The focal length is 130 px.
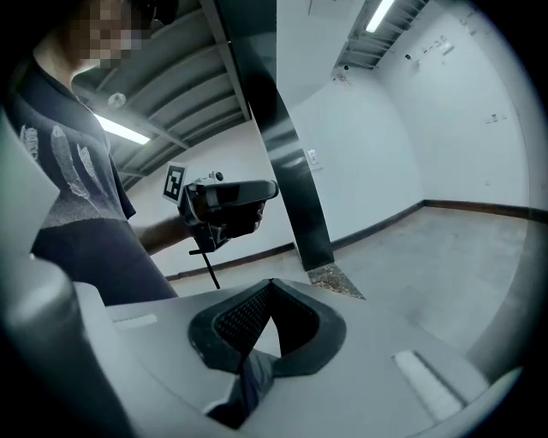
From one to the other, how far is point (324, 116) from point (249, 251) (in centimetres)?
280.4

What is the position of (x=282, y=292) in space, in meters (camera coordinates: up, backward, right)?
(-0.056, -0.086, 0.007)

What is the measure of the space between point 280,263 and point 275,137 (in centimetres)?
196.1

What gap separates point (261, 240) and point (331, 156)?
1941mm

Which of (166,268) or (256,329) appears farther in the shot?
(166,268)

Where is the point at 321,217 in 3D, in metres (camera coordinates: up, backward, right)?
(-0.030, -1.625, 0.621)

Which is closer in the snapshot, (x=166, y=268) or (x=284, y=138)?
(x=284, y=138)

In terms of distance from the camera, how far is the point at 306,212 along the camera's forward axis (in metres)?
1.621

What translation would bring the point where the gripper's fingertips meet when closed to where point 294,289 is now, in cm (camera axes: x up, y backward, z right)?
(0.0, 2.1, 2.2)

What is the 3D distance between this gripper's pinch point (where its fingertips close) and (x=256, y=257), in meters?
2.583

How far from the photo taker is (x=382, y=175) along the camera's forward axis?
1.820 metres

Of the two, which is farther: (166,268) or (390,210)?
(166,268)

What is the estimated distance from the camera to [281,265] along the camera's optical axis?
2.110 meters

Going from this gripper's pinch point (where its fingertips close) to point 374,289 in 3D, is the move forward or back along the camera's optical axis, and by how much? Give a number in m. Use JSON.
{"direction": "forward", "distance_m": 0.841}

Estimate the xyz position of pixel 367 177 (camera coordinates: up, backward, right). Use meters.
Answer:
(0.629, -1.835, 1.559)

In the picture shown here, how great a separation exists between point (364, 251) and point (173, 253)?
3.796 m

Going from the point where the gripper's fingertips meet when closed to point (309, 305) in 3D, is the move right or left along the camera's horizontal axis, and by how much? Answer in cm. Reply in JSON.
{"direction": "right", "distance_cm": 2.8}

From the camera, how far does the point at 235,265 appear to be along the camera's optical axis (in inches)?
101.24

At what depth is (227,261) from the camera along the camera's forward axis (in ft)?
8.399

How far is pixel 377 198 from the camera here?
1.864 meters

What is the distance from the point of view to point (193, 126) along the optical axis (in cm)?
183.9

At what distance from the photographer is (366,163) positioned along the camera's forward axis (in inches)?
71.29

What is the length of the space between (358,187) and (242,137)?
2157 mm

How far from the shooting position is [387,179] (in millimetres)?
1822

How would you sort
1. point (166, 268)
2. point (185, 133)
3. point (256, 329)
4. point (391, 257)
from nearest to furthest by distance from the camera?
point (256, 329)
point (391, 257)
point (185, 133)
point (166, 268)

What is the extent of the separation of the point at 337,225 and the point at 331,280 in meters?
0.914

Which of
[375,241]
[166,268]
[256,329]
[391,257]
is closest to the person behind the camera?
[256,329]
